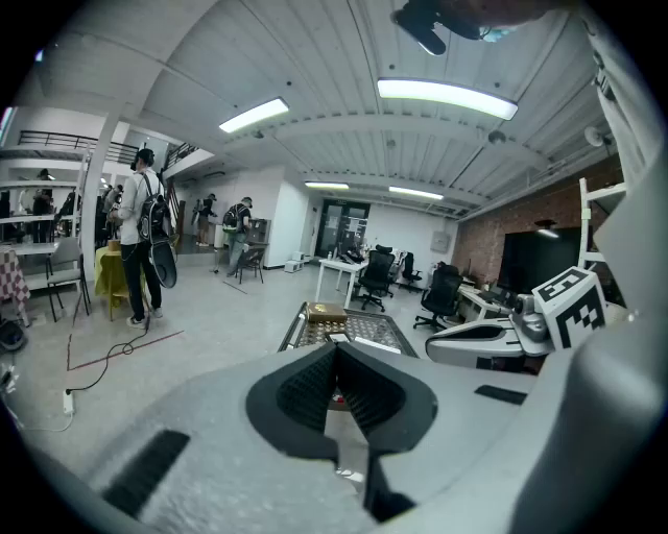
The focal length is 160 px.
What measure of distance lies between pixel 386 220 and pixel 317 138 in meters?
3.447

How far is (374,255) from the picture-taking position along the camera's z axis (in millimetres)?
3092

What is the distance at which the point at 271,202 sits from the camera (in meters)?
3.748

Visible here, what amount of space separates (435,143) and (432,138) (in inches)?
5.62

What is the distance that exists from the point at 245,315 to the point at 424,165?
13.031 feet

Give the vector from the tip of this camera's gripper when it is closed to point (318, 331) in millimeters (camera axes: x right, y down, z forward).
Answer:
(-83, 273, 645)

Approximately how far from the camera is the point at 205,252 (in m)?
3.152

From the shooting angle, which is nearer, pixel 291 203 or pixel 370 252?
pixel 370 252

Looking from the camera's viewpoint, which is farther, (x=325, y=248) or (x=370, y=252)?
(x=325, y=248)

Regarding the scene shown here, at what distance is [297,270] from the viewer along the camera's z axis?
4571 mm

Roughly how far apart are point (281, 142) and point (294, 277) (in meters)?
3.021

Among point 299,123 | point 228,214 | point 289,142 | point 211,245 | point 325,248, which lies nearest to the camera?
point 299,123

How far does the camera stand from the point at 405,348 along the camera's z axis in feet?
2.386

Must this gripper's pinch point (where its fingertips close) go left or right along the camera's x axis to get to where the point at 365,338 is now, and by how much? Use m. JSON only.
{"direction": "right", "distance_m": 0.157}

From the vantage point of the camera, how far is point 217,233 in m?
3.989

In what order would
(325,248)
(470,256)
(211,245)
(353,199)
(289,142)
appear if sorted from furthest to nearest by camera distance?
(325,248)
(353,199)
(211,245)
(470,256)
(289,142)

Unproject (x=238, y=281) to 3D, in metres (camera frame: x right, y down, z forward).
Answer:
(-1.844, 0.289, 2.779)

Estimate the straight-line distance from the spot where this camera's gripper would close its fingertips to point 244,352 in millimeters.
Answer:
1541

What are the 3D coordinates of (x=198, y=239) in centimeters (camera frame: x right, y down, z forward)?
(-400.7, -80.0, 381.7)

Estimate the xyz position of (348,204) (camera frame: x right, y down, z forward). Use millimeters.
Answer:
(499, -2161, 5325)

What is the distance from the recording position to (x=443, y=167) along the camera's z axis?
2397 millimetres

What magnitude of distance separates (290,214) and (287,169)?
4.046ft

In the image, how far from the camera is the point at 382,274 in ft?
9.724

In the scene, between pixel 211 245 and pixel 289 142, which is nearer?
pixel 289 142

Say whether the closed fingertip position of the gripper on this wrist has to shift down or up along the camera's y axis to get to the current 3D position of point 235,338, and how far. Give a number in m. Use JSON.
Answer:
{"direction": "down", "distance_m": 0.663}

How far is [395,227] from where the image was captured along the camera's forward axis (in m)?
4.978

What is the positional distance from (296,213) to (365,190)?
2.164m
